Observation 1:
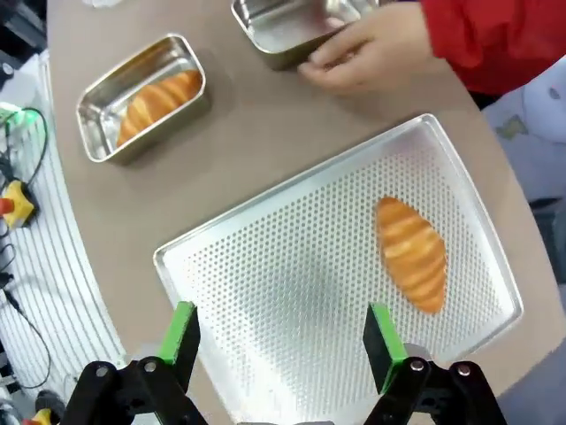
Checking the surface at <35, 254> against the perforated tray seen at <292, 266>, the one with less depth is the perforated tray seen at <292, 266>.
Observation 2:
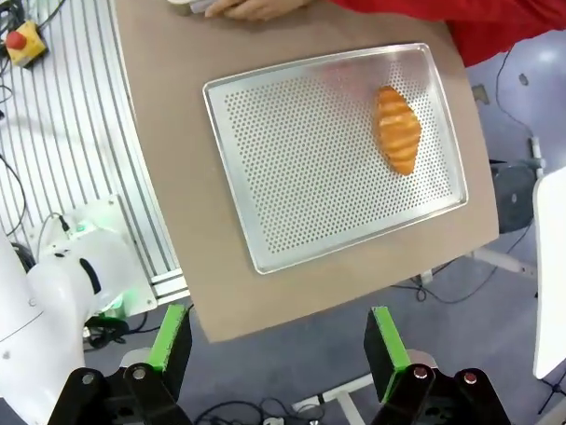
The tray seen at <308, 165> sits 0.523 m from the camera.
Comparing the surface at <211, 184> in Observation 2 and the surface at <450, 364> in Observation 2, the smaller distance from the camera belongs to the surface at <211, 184> in Observation 2.
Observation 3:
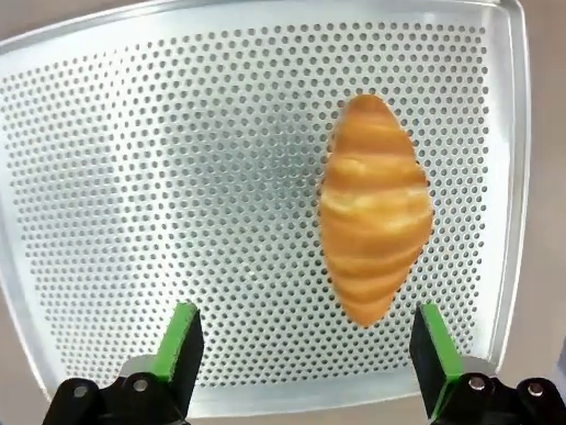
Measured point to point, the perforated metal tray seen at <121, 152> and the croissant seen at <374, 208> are 0.165 m apart.
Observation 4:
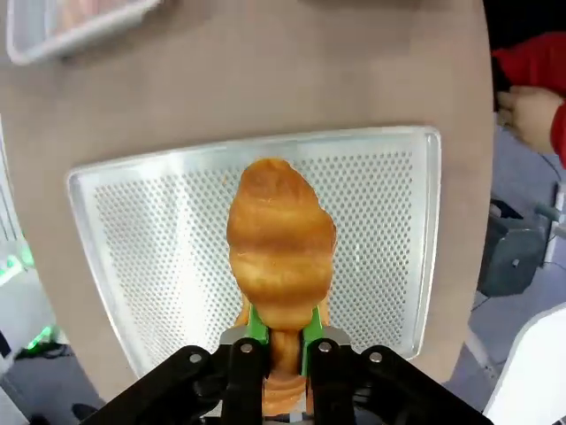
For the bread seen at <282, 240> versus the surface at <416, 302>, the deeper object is the surface at <416, 302>.
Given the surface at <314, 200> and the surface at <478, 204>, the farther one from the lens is the surface at <478, 204>.
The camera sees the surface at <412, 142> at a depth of 0.309 m.
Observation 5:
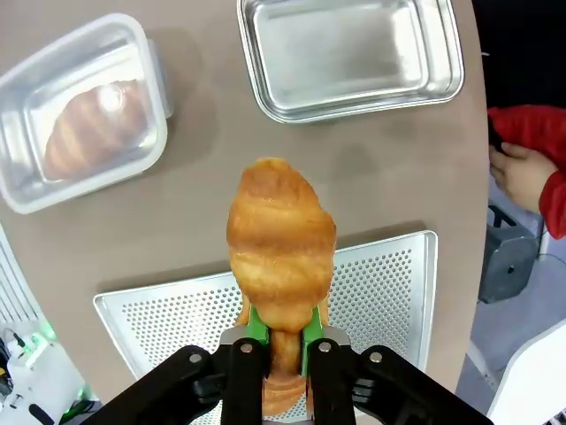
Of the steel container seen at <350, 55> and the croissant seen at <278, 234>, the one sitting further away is the steel container.
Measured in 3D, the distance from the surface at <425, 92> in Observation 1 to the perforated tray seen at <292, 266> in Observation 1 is 0.298 m.
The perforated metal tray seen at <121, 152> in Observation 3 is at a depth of 0.246 m.
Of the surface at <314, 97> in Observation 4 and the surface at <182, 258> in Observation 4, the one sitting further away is the surface at <182, 258> in Observation 4.
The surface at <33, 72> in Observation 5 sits 0.206 m from the camera.
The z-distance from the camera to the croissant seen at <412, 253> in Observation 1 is 0.325 m.
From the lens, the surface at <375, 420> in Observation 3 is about 0.313 m away.
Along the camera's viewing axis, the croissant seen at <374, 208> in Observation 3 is 0.211 m out.
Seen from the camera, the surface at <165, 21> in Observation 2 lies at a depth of 0.465 m.
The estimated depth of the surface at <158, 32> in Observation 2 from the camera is 0.465 m.
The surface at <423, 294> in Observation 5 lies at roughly 0.372 m from the camera.
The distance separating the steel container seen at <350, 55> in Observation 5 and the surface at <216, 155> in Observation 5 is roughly 0.158 m.
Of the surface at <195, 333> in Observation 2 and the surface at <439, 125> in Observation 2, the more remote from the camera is the surface at <195, 333> in Observation 2.
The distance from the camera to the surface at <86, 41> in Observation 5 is 0.204 m.
